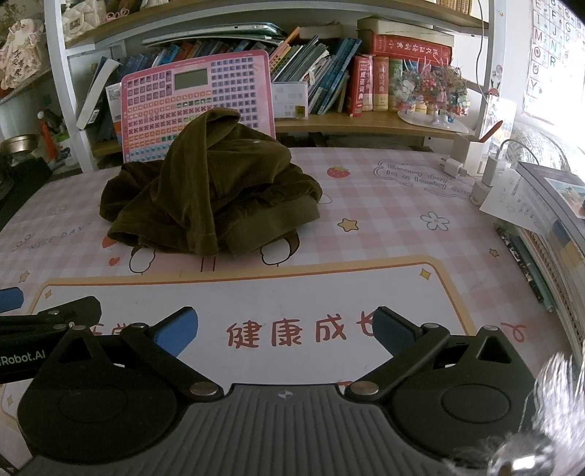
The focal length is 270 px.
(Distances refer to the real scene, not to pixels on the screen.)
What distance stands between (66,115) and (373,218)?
0.663 metres

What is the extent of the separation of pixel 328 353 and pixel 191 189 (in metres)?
0.200

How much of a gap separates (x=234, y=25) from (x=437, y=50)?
1.475 feet

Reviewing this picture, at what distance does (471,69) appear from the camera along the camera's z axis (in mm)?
422

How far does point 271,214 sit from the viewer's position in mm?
279

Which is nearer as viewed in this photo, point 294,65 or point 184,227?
point 184,227

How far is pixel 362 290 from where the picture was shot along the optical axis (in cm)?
25.4

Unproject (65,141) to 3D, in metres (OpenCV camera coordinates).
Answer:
(-0.580, -0.274, 0.517)

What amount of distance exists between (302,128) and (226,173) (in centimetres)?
30.3

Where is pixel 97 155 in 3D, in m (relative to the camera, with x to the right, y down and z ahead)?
(-0.446, -0.212, 0.524)

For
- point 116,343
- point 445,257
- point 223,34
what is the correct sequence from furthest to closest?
point 223,34 → point 445,257 → point 116,343

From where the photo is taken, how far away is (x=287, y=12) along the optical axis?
46.8cm

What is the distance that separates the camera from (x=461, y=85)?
0.437m

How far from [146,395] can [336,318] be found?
0.201 metres

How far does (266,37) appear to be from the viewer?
0.421 m

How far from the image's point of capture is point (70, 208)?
405 millimetres

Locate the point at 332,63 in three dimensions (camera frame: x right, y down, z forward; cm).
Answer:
(10.6, -38.5, 48.5)

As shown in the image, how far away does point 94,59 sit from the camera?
0.479 metres

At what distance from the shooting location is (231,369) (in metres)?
0.199

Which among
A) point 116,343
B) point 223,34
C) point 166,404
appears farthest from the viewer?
point 223,34

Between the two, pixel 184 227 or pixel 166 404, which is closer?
pixel 166 404

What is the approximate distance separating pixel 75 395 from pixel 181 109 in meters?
0.533
